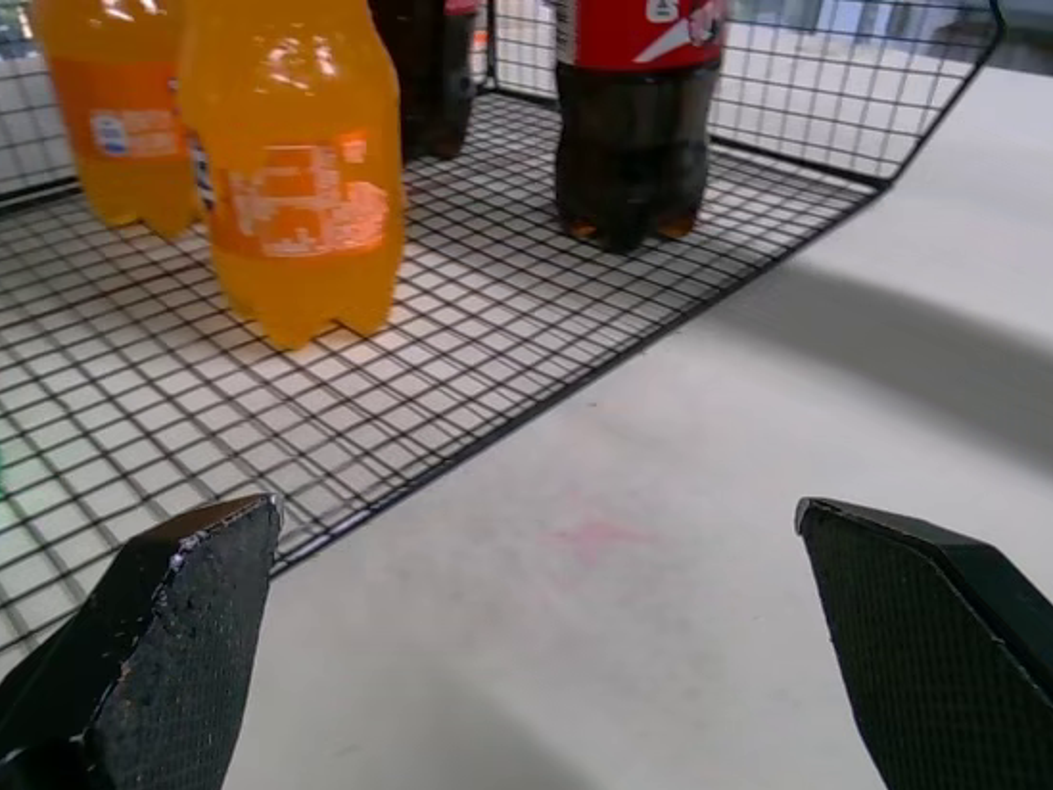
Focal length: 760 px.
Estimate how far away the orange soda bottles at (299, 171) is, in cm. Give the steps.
True span ≈ 5.4 cm
Endpoints: (210, 177), (401, 166)
Apparent span = √((401 − 210)² + (177 − 166)²) = 191 px
Depth = focal length × true span ÷ apparent span = 760 × 5.4 ÷ 191 = 21.5 cm
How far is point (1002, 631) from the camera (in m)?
0.07
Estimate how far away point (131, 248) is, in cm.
29.7
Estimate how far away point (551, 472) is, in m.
0.20
